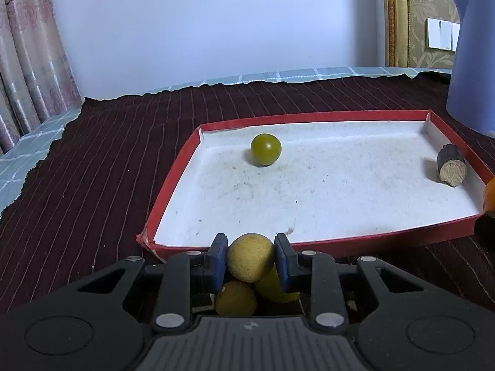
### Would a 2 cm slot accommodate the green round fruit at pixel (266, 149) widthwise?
no

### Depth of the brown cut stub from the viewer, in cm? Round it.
22 cm

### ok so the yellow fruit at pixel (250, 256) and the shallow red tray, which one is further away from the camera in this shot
the shallow red tray

